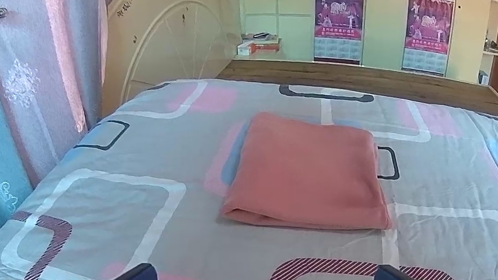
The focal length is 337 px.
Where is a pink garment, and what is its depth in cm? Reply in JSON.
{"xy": [306, 173], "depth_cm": 55.7}
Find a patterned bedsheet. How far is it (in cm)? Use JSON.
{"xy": [104, 207], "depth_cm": 53.7}
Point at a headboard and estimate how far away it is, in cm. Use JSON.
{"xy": [167, 27], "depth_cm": 135.7}
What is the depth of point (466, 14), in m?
2.137
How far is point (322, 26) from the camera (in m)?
2.497
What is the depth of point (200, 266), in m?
0.453
